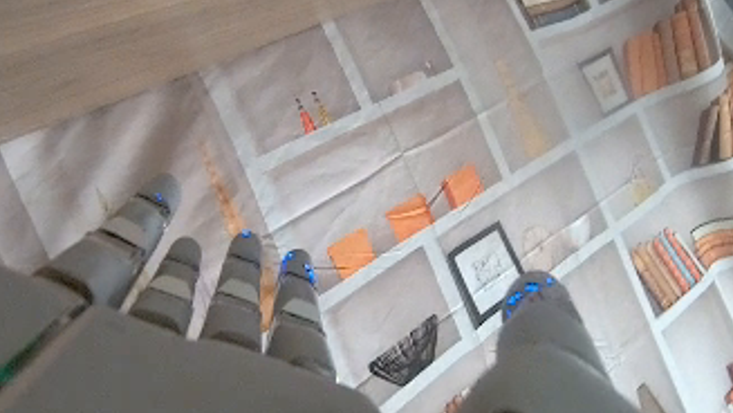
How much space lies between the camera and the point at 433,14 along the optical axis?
28.57 inches

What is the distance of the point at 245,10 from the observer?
1.490ft

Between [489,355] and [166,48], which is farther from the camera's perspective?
[489,355]

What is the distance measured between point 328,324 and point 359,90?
269 mm

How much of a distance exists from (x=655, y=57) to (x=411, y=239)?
0.575 metres

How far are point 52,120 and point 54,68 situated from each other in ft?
0.348

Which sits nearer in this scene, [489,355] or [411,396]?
[411,396]

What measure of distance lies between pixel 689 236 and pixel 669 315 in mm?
144

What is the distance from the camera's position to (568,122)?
826mm

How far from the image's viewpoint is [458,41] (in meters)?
0.741

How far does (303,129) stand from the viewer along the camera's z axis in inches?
22.96

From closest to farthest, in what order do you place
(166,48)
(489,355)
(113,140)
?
(166,48)
(113,140)
(489,355)

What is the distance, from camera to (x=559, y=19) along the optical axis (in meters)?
0.869

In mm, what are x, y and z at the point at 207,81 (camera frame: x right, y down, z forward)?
(-177, -125, 531)

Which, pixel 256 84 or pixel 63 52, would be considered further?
pixel 256 84

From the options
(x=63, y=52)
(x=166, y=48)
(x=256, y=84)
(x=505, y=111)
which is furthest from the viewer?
(x=505, y=111)

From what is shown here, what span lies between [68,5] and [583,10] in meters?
0.845

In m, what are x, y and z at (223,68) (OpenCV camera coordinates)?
(-0.163, -0.141, 0.543)

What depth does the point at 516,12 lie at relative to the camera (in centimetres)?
81.7

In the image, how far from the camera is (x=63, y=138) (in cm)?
45.7

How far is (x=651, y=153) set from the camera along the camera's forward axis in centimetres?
91.9

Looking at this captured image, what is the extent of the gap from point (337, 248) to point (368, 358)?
0.122m

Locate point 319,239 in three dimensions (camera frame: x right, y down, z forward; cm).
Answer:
(-5.8, 3.5, 57.0)
